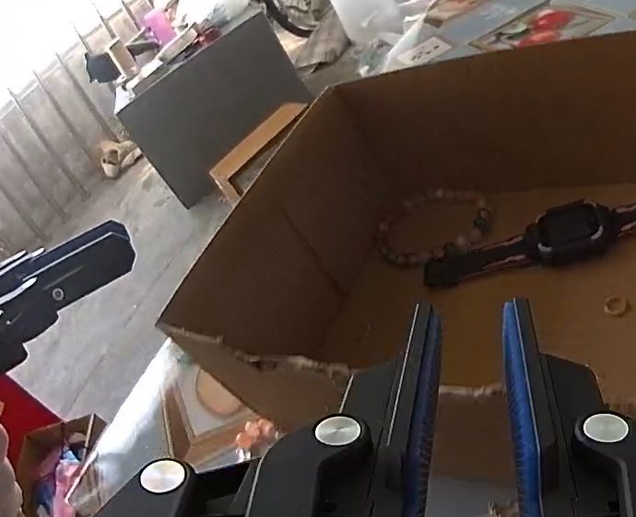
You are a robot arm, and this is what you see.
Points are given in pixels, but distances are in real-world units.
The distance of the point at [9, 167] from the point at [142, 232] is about 0.94 metres.
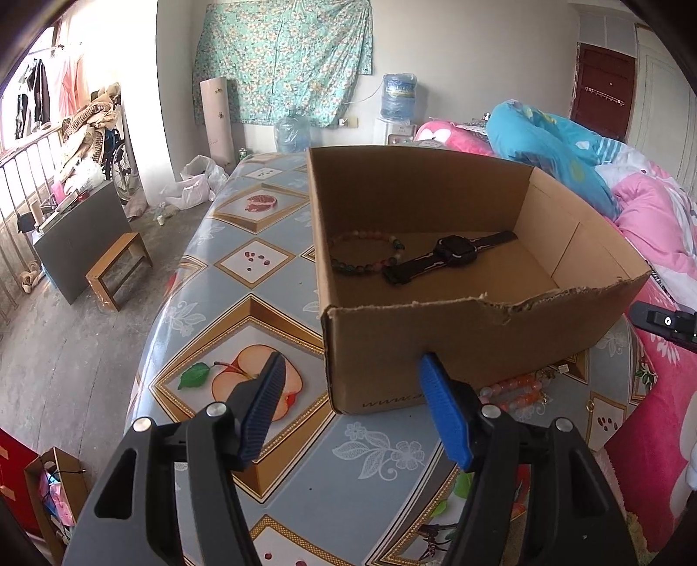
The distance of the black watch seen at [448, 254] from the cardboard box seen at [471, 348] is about 0.18 metres.
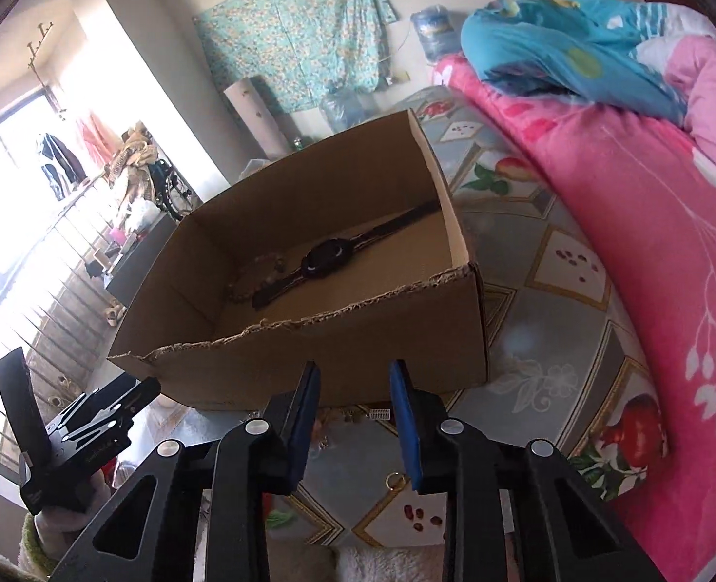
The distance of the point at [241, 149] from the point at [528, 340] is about 2.33 metres.
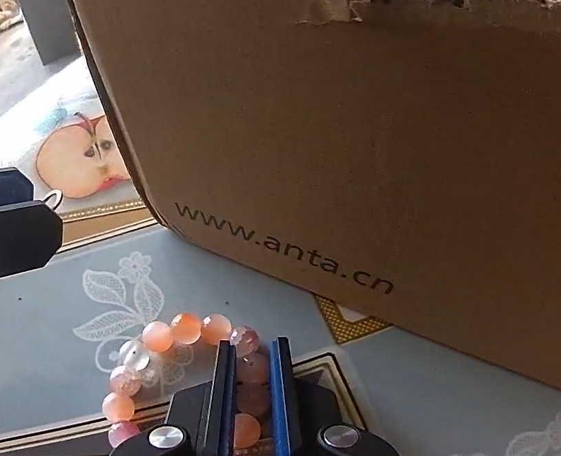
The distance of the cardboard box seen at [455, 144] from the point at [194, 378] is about 0.09 metres.
